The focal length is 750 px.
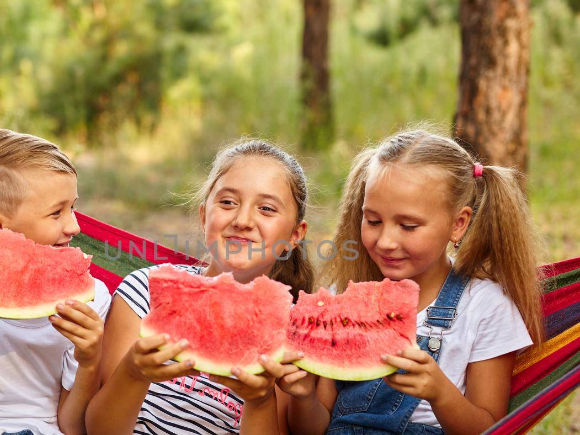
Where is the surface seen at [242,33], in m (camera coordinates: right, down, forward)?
(-0.90, -3.46, 14.17)

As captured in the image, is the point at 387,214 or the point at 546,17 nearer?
the point at 387,214

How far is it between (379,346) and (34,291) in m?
1.10

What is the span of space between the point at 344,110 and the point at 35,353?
8581mm

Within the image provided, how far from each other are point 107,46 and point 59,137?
1.98m

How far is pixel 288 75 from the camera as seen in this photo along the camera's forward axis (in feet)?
38.6

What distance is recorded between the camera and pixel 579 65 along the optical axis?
9.56 metres

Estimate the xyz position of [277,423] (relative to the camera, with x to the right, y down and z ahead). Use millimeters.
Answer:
(-40, 644, 2322)

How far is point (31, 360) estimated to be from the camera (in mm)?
2508

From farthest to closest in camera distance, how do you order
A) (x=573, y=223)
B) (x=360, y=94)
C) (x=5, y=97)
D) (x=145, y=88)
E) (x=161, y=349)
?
1. (x=5, y=97)
2. (x=145, y=88)
3. (x=360, y=94)
4. (x=573, y=223)
5. (x=161, y=349)

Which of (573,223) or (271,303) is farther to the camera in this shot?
(573,223)

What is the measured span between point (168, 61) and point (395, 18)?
435cm

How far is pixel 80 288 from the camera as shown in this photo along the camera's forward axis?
2419mm

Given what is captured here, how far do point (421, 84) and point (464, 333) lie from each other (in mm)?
8160

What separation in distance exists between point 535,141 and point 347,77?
10.4ft

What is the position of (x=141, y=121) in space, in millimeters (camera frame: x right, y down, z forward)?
(-2753, -1787, 13757)

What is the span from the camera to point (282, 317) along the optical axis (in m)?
2.24

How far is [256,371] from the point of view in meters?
2.09

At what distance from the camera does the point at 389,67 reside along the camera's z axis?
1093 centimetres

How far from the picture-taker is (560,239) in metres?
6.62

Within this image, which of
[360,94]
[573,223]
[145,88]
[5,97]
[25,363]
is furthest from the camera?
[5,97]

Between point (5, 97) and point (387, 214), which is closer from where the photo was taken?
point (387, 214)

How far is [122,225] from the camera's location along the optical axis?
8153mm
